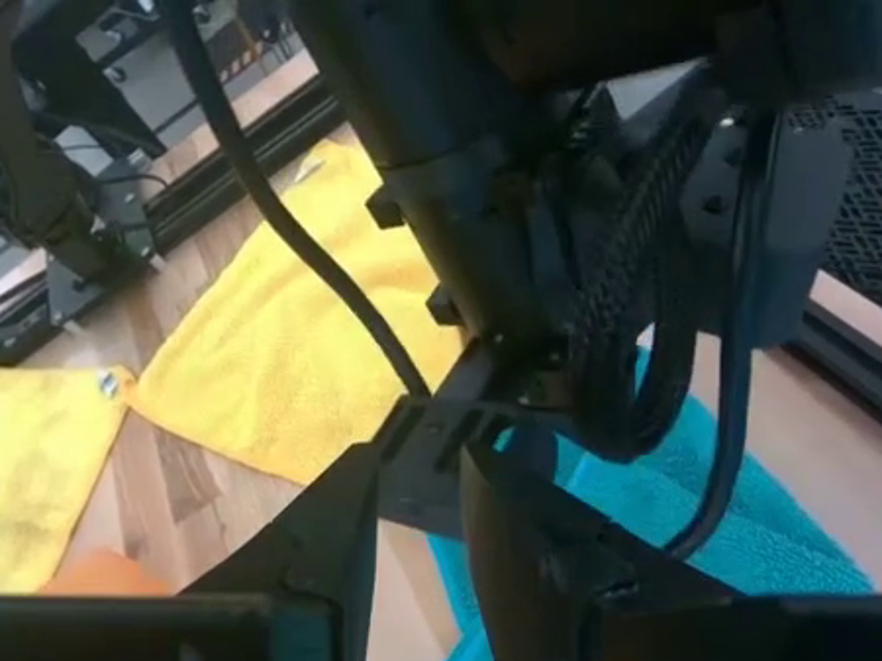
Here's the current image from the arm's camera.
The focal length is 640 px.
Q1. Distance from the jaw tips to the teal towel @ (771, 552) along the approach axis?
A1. Looks like 0.119 m.

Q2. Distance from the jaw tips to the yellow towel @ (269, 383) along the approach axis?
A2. Looks like 0.327 m.

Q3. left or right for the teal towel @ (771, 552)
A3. Right, that's it.

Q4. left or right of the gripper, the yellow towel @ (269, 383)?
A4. For the yellow towel @ (269, 383), it's left.

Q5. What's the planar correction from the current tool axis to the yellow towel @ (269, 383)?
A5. It's 0.075 m to the left and 0.125 m down.

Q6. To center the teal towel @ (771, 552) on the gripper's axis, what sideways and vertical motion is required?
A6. The sideways and vertical offset from the gripper's axis to the teal towel @ (771, 552) is 0.160 m to the right and 0.112 m down.

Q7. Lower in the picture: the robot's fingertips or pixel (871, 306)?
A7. The robot's fingertips are lower in the picture.

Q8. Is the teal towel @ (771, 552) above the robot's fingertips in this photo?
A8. No.

